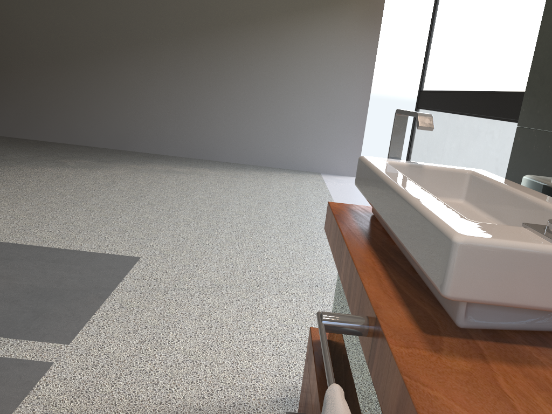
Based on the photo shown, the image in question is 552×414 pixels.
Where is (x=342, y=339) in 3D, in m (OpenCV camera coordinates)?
(0.16, 0.34, 1.18)

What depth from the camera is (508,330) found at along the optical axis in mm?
691

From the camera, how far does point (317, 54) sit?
593cm

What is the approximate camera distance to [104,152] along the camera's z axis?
19.4 feet

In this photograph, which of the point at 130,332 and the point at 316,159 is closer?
the point at 130,332

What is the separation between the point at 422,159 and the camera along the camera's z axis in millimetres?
4254

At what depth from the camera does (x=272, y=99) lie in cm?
607

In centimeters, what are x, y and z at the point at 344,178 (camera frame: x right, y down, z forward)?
(86, -30, 606)

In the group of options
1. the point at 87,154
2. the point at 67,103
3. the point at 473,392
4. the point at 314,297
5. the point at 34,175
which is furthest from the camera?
the point at 67,103

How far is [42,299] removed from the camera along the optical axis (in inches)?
82.1

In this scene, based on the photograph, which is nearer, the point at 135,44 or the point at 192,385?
the point at 192,385

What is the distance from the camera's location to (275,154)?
6.23 metres

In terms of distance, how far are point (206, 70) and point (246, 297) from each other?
429cm

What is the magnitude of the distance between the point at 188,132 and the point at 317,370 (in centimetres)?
525

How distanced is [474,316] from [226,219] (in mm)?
3031

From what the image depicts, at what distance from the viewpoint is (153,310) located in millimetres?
2104

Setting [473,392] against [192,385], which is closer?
[473,392]

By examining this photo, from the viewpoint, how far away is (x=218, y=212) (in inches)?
150

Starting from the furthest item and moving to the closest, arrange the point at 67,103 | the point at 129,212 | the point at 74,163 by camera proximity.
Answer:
the point at 67,103 > the point at 74,163 > the point at 129,212

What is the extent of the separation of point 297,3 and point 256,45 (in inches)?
27.3

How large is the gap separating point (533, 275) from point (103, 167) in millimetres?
4921

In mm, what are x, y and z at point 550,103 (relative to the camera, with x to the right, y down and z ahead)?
(650, -233, 1133)

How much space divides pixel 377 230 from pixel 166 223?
2451mm
